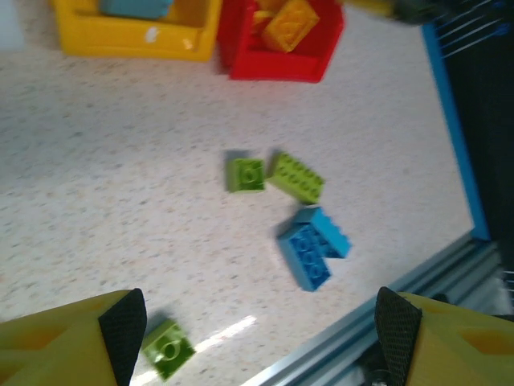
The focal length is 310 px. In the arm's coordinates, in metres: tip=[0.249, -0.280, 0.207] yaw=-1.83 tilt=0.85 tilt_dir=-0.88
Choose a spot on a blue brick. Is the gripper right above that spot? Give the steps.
Blue brick: at (300, 249)
Going straight down, the gripper lands at: (131, 270)
Offset right in the picture: about 0.161 m
Offset up in the picture: about 0.019 m
Picture right, in the arm's axes = (cos(yaw), sin(yaw)) = (cos(-1.83), sin(-1.83)) = (-0.256, -0.967)
Picture up, in the arm's axes = (-sin(yaw), cos(yaw)) = (0.967, -0.256)
Move = offset right * picture right + offset up * picture up = 0.161 * (-0.256, -0.967) + 0.019 * (0.967, -0.256) = (-0.023, -0.161) m
New position = tip + move = (0.249, -0.280) + (-0.023, -0.161) = (0.226, -0.441) m
Length of the move = sqrt((-0.023)^2 + (-0.161)^2) = 0.163 m
Lined up (within 0.02 m)? 0.163 >= 0.02, so no
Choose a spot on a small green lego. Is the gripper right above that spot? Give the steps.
Small green lego: at (166, 347)
Going straight down, the gripper lands at: (131, 270)
Offset right in the picture: about 0.027 m
Offset up in the picture: about -0.059 m
Picture right, in the arm's axes = (cos(yaw), sin(yaw)) = (cos(-1.83), sin(-1.83)) = (-0.256, -0.967)
Picture up, in the arm's axes = (-sin(yaw), cos(yaw)) = (0.967, -0.256)
Move = offset right * picture right + offset up * picture up = 0.027 * (-0.256, -0.967) + (-0.059) * (0.967, -0.256) = (-0.064, -0.011) m
New position = tip + move = (0.249, -0.280) + (-0.064, -0.011) = (0.185, -0.291) m
Length of the move = sqrt((-0.064)^2 + (-0.011)^2) = 0.065 m
Lined up (within 0.02 m)? 0.065 >= 0.02, so no
